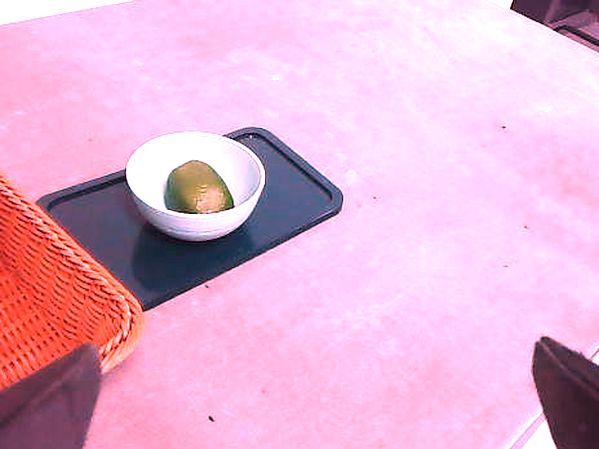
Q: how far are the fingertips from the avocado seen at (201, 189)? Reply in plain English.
429 millimeters, roughly.
